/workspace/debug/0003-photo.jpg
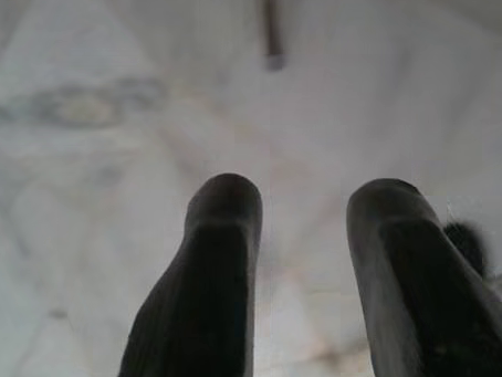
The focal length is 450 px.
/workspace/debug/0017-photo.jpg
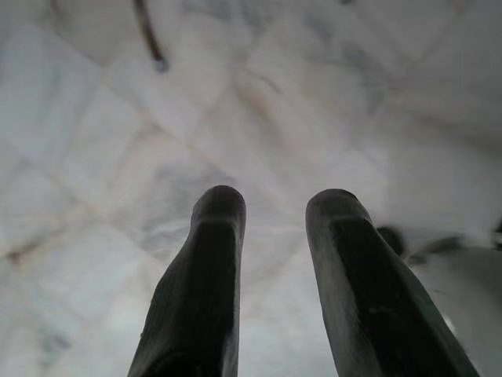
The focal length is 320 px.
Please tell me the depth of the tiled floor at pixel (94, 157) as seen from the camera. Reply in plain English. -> The distance from the camera to the tiled floor at pixel (94, 157) is 74.1 cm.
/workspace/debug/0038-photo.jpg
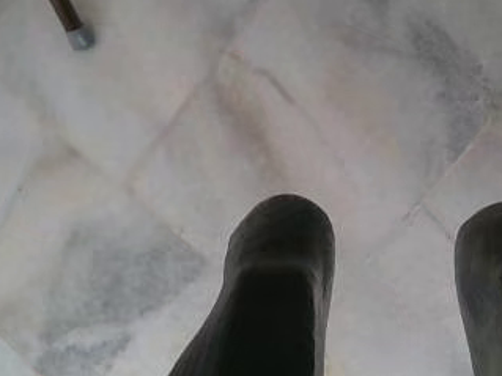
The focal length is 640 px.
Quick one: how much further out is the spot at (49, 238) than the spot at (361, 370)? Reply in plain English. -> From the camera, the spot at (49, 238) is more distant than the spot at (361, 370) by 13.5 cm.
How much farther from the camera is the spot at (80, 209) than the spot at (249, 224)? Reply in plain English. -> The offset in depth of the spot at (80, 209) relative to the spot at (249, 224) is 66.6 cm.
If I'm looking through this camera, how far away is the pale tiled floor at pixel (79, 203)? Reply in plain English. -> The distance from the camera to the pale tiled floor at pixel (79, 203) is 77.3 cm.
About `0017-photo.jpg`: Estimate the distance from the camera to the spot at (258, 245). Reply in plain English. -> As far as I can tell, the spot at (258, 245) is 63.5 cm from the camera.
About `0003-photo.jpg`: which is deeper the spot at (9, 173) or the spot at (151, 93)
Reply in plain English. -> Between the spot at (9, 173) and the spot at (151, 93), the object deeper in the scene is the spot at (9, 173).
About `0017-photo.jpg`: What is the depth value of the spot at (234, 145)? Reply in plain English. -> The depth of the spot at (234, 145) is 64.2 cm.
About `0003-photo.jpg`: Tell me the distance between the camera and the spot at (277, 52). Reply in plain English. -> The spot at (277, 52) lies at roughly 60.8 cm from the camera.
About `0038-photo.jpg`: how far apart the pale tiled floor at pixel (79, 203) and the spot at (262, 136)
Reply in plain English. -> The spot at (262, 136) lies at a distance from the pale tiled floor at pixel (79, 203) of about 23.1 cm.
